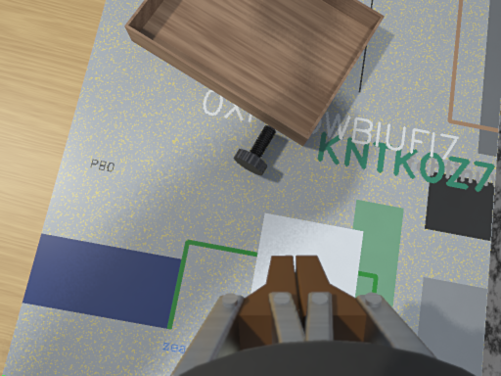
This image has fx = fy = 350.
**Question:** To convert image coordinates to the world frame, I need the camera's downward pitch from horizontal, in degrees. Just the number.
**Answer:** 81

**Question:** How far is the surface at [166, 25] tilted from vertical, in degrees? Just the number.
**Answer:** 90

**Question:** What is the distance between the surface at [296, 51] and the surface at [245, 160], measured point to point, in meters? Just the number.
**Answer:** 0.104

